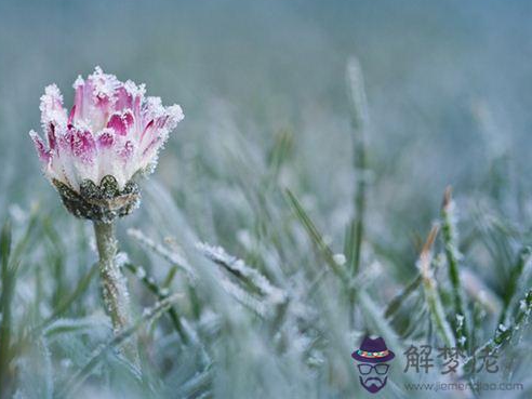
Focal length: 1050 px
How far does the point at [131, 200] sit from the grass blade at [455, 273]? Answer in centimetres. No need to be exact. Answer: 4
At what distance from the camera does the flower stem at [114, 283] appear? Answer in centimetres. No need to be exact. Answer: 13
Tell me the distance from the viewpoint to the grass blade at [455, 273]. Answer in centimetres. No need to be exact. Answer: 14
How far back from the lens is the point at [201, 324]? Answer in centimetres. No need to be exact. Answer: 14
What depth does the camera see the point at [131, 200] at? Answer in centimetres. No need to be exact. Answer: 12
From the camera, how far is the point at [71, 197]? Answer in centimetres. No need to be exact. Answer: 12
